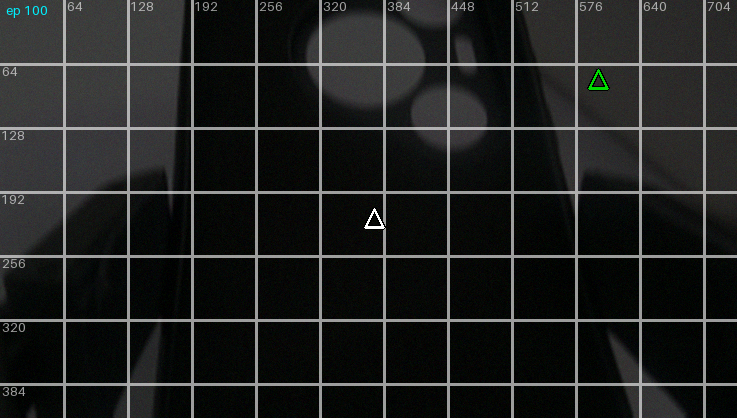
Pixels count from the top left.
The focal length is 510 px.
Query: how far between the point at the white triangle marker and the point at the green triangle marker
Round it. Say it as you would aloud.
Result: eleven inches
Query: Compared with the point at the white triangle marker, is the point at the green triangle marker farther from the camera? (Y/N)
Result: Y
